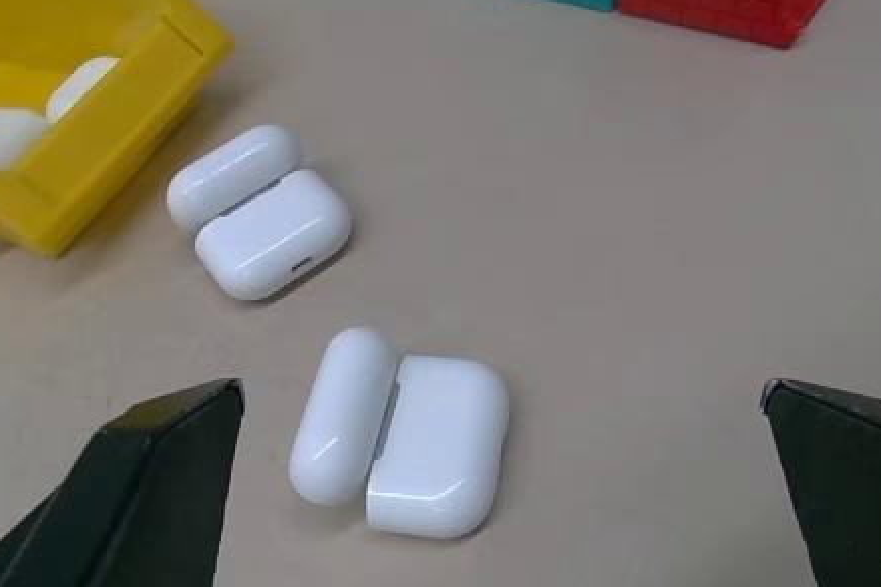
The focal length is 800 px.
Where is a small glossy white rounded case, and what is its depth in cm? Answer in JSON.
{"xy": [421, 429], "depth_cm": 20.4}
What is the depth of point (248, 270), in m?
0.251
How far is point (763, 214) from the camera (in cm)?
23.9
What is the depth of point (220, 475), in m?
0.092
